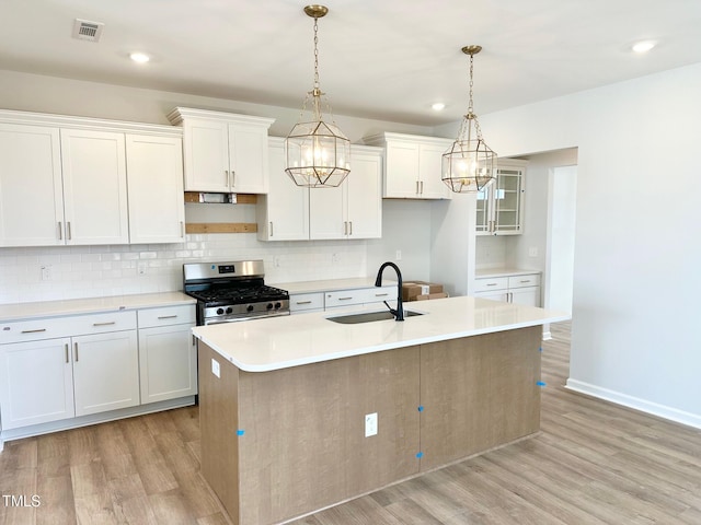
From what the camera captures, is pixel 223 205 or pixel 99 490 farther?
pixel 223 205

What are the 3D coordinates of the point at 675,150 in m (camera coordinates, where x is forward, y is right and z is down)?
(3.67, 2.46, -0.85)

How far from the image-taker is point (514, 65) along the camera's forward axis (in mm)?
3561

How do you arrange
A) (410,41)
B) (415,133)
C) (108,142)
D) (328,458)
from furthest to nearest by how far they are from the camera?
(415,133)
(108,142)
(410,41)
(328,458)

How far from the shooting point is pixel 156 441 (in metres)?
3.38

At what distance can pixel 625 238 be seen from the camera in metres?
4.00

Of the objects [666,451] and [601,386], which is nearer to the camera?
[666,451]

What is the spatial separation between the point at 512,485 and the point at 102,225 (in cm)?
340

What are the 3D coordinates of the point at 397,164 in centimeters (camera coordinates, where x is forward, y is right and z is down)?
(515, 50, -104)

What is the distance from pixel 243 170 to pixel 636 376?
3.73 meters

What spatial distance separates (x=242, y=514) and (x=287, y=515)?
25cm

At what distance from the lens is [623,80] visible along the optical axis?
12.9ft

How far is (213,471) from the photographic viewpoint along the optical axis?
2678 mm

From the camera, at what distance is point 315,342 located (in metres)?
2.46

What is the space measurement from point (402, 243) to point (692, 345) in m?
2.99

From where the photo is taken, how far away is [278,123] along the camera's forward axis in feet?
15.7

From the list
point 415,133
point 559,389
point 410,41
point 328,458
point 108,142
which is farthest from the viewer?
point 415,133

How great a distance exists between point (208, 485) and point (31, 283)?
2.26 meters

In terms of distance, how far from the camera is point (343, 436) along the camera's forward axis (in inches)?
102

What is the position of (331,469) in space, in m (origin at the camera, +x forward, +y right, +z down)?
(2.57, -0.10, 1.10)

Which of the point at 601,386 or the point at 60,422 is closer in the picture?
the point at 60,422

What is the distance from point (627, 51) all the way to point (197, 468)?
3.90m

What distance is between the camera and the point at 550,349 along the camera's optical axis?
5.75 metres
